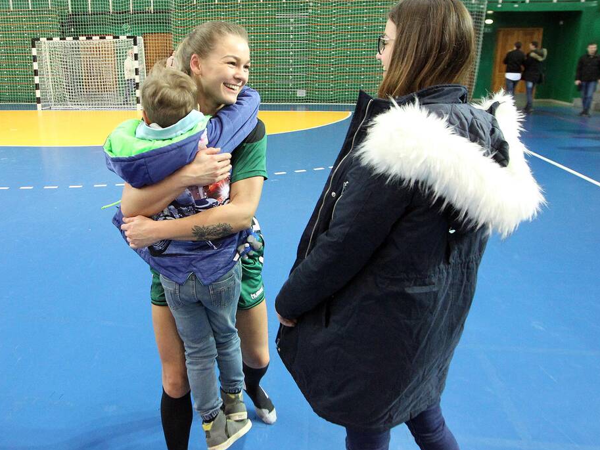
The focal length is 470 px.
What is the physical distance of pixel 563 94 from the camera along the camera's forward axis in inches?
597

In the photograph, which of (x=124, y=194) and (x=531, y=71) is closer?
(x=124, y=194)

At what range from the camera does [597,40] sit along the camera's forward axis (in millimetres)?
13596

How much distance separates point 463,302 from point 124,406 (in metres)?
1.58

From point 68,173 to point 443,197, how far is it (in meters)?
5.90

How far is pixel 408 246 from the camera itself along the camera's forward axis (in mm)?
1058

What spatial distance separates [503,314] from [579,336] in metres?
0.40

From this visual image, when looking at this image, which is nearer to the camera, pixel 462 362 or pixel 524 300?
pixel 462 362

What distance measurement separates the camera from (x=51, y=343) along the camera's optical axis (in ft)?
8.14

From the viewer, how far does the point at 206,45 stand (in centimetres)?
150

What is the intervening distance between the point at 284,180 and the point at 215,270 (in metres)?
4.20

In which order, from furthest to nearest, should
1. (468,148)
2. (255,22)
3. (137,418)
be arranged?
(255,22), (137,418), (468,148)

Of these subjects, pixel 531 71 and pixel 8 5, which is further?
pixel 8 5

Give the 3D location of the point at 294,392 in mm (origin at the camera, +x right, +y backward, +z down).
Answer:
(-28, -2199, 787)

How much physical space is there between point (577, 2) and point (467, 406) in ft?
51.4

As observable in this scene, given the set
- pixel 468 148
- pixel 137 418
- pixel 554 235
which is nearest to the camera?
pixel 468 148

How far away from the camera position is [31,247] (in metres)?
3.68

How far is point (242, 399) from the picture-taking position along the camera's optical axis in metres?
2.08

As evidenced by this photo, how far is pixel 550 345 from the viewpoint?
2.53 metres

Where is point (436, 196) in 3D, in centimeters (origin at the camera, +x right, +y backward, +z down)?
(29, -99, -6)

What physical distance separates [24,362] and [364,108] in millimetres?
2173

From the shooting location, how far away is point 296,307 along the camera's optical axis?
48.3 inches

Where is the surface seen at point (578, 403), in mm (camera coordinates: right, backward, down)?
(1234, -2109, 790)
